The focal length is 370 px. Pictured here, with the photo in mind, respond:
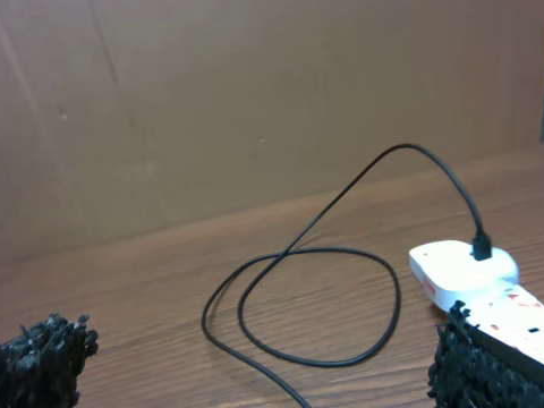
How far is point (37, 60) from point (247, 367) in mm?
534

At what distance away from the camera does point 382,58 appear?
0.574 m

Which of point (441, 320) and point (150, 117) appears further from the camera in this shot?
point (150, 117)

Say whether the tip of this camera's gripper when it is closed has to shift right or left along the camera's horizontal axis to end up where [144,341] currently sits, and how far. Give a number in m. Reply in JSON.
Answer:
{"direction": "left", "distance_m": 0.135}

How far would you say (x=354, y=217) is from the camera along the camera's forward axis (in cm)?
53.8

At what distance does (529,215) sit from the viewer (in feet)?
1.452

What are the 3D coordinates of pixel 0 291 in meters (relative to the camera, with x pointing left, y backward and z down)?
(0.439, -0.579, 0.142)

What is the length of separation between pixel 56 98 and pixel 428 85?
0.591 meters

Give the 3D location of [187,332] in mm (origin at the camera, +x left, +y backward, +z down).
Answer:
(91, -392, 138)

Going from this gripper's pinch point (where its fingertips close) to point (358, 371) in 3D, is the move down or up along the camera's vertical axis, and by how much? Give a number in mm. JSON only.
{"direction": "down", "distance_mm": 104}

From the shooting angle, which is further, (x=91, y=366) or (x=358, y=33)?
(x=358, y=33)

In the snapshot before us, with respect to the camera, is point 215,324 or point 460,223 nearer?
point 215,324

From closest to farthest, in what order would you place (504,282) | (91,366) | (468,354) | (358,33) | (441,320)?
(468,354), (504,282), (441,320), (91,366), (358,33)

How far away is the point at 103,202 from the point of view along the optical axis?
0.631 m

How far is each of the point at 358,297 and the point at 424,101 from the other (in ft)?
1.243

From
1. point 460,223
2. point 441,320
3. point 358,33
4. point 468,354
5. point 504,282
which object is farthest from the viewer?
point 358,33

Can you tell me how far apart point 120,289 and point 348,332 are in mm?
323

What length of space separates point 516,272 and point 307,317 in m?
0.187

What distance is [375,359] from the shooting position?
311 millimetres

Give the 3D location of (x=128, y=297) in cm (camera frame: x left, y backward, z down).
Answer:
(18.9, -48.0, 12.3)

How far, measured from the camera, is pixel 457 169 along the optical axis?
0.608m

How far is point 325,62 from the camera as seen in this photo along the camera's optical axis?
0.571 m

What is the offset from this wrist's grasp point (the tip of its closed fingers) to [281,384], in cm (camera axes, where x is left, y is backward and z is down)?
(-1.0, -17.8, 10.0)

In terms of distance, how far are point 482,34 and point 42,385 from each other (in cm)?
68.8

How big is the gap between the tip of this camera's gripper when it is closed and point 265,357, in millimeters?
265

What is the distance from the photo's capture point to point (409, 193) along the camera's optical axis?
0.570 m

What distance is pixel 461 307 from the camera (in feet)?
0.978
